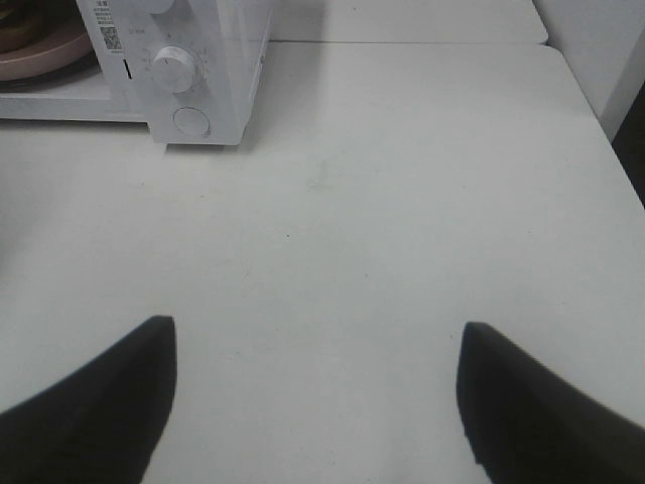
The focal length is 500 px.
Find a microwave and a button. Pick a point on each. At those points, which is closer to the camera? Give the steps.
Microwave: pixel (173, 66), depth ≈ 44.5 cm
Button: pixel (191, 121), depth ≈ 50.9 cm
Compare the depths: 44.5 < 50.9
Answer: microwave
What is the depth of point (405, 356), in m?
0.376
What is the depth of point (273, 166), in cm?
52.7
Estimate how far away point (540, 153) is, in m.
0.532
